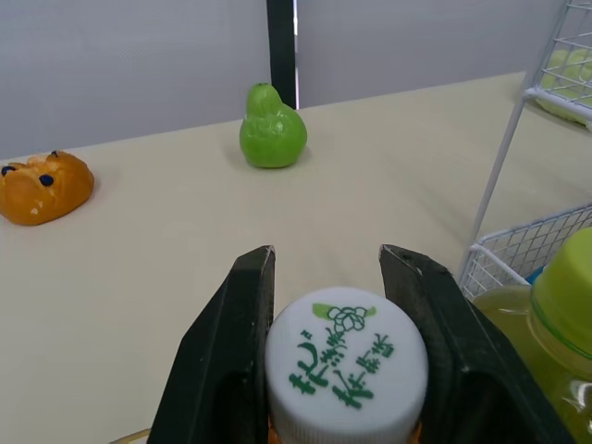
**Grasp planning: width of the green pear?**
6.9cm

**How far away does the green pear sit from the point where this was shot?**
38.2cm

